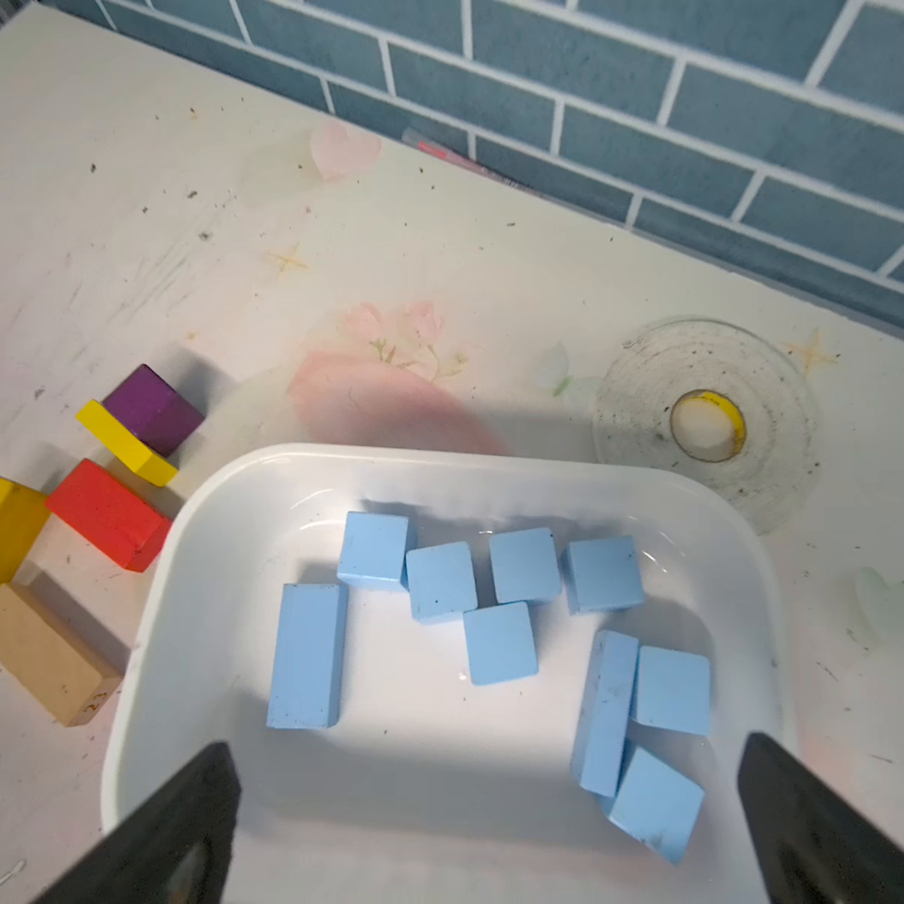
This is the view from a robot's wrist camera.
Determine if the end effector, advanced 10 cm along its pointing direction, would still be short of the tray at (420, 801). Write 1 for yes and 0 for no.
0
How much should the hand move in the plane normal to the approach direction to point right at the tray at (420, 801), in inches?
The in-plane displacement from the gripper axis to the tray at (420, 801) amounts to 1 in to the left and 6 in down.
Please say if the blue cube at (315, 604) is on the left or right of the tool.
left
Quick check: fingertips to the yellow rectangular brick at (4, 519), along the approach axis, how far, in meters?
Roughly 0.15 m ahead of the tips.
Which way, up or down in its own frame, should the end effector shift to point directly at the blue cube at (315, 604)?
For pointing at the blue cube at (315, 604), the required vertical shift in the gripper frame is down.
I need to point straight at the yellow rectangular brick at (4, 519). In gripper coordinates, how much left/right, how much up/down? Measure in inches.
To center the yellow rectangular brick at (4, 519) on the tool axis, the gripper moves 9 in to the left and 2 in down.
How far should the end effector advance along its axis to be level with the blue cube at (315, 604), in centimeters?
About 13 cm.
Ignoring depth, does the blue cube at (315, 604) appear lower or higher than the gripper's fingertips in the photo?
In the photo, the blue cube at (315, 604) appears higher than the gripper's fingertips.
